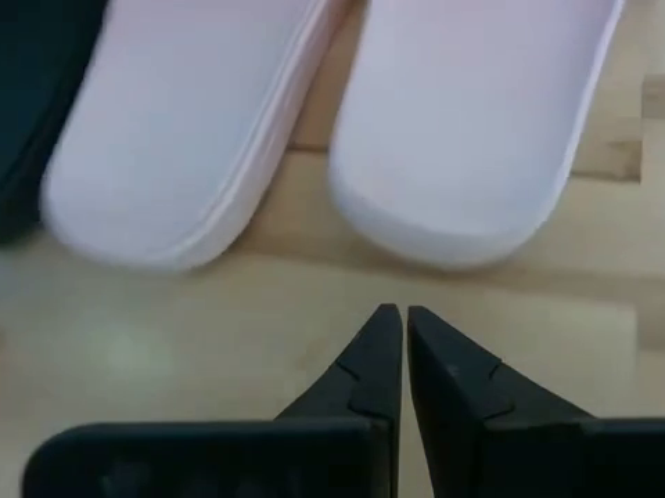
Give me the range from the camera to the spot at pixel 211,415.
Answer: 0.167 meters
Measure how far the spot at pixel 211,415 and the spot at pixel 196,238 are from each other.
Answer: 0.065 meters
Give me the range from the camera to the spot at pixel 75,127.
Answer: 0.182 meters
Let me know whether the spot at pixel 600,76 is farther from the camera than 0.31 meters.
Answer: no
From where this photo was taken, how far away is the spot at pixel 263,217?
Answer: 0.180 meters
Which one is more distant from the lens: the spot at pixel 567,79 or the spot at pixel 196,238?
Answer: the spot at pixel 196,238
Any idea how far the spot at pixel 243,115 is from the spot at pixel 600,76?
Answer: 0.135 meters
